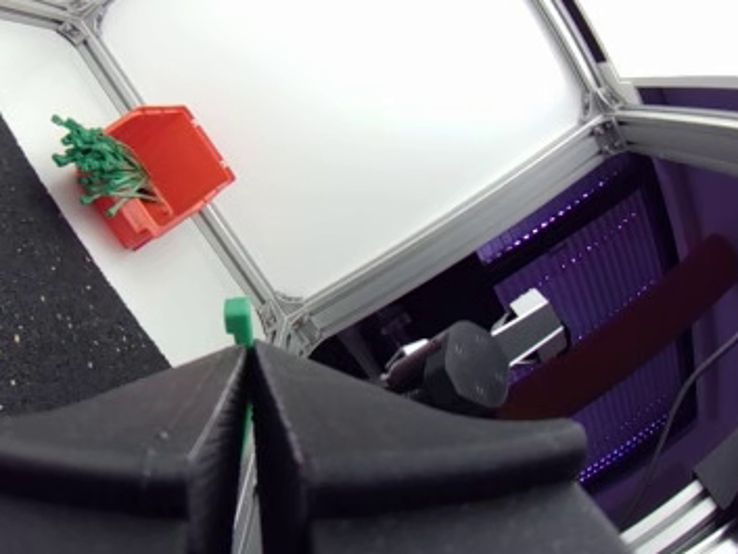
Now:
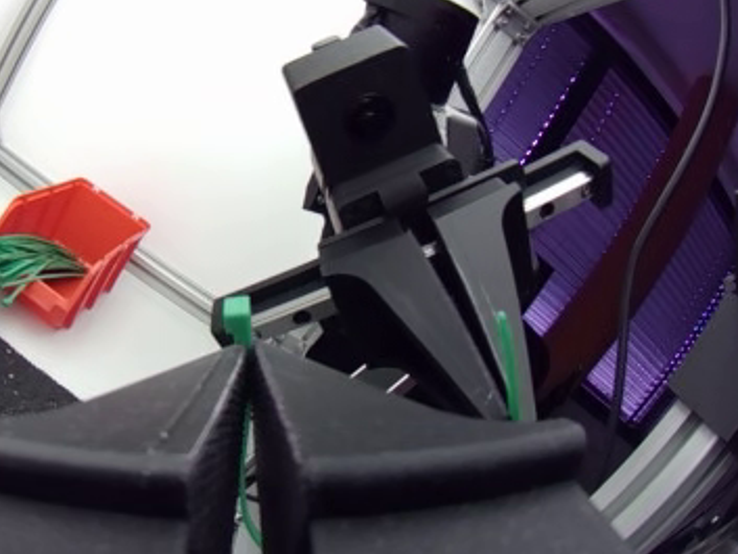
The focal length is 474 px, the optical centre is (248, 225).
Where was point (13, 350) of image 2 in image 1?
[92, 260]
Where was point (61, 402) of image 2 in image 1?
[128, 328]
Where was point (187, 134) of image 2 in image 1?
[292, 106]
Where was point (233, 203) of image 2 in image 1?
[308, 185]
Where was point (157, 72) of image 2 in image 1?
[288, 37]
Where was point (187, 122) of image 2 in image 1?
[297, 94]
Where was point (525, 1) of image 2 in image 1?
[625, 124]
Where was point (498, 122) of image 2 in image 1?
hidden
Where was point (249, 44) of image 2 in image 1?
[382, 51]
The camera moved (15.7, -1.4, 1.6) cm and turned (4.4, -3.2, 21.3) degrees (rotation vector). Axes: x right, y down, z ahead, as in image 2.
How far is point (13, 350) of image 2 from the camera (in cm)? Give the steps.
In image 1: (92, 260)
Lens distortion: too large to triangulate
Estimated depth ≈ 48.1 cm
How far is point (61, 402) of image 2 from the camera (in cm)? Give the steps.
In image 1: (128, 328)
Lens distortion: too large to triangulate
Estimated depth ≈ 46.3 cm
